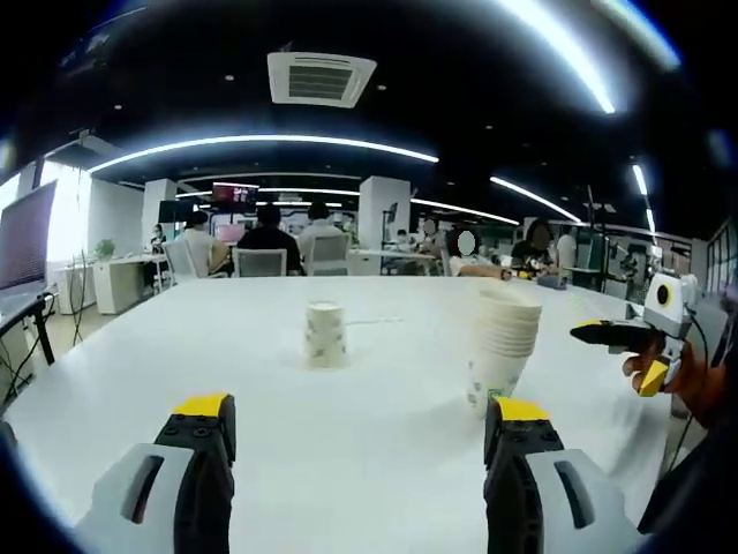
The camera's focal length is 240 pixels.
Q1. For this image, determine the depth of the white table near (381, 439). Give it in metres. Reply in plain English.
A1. From the look of it, the white table near (381, 439) is 0.19m from the camera.

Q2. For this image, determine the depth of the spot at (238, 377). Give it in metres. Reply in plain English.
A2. From the look of it, the spot at (238, 377) is 0.27m from the camera.

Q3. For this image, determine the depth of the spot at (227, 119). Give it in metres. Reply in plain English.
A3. From the look of it, the spot at (227, 119) is 2.40m from the camera.

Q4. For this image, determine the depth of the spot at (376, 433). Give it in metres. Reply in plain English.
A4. From the look of it, the spot at (376, 433) is 0.20m from the camera.

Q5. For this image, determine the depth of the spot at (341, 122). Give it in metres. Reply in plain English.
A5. From the look of it, the spot at (341, 122) is 2.89m from the camera.

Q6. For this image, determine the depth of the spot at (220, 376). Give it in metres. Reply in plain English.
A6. From the look of it, the spot at (220, 376) is 0.27m from the camera.

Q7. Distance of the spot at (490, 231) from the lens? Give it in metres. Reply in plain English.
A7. The camera sees the spot at (490, 231) at a depth of 4.94m.

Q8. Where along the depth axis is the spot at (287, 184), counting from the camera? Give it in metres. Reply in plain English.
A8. In this image, the depth of the spot at (287, 184) is roughly 5.46m.

